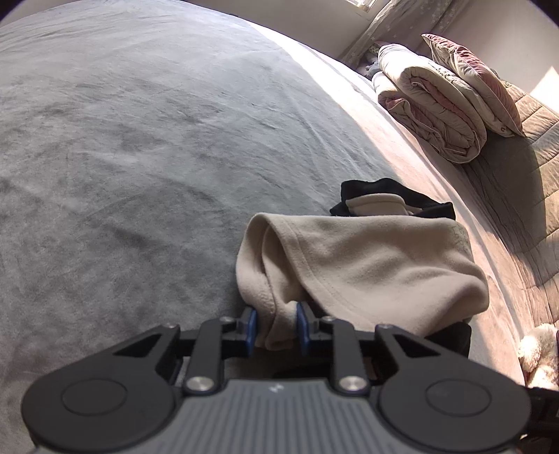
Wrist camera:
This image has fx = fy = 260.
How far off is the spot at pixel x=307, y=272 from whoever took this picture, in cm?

17.0 centimetres.

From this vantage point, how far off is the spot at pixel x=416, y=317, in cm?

14.0 centimetres.

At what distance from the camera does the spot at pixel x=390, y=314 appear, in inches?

5.8 inches.

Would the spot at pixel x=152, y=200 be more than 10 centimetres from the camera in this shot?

Yes.

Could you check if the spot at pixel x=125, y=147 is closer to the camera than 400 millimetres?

Yes.

